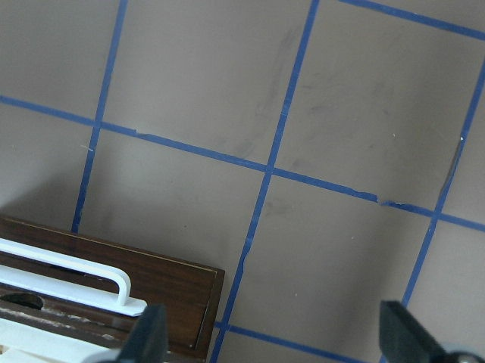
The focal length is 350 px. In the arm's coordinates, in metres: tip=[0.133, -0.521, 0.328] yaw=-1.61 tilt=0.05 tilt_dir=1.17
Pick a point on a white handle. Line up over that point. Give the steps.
White handle: pixel (86, 295)
Spot straight below the gripper: (263, 205)
Error right in the image: about -0.177 m
Error up in the image: about -0.064 m
Image right, in the arm's axes = (cos(yaw), sin(yaw)) = (cos(-1.61), sin(-1.61)) = (-0.039, -0.999)
Image up, in the arm's axes = (-sin(yaw), cos(yaw)) = (0.999, -0.039)
Move = error right * image right + error up * image up = -0.177 * (-0.039, -0.999) + (-0.064) * (0.999, -0.039) = (-0.057, 0.179) m
New position = tip + move = (0.133, -0.521) + (-0.057, 0.179) = (0.076, -0.342) m
Length of the move = sqrt((-0.057)^2 + 0.179^2) = 0.188 m
Lined up before the move (within 0.02 m)? 0.188 >= 0.02, so no
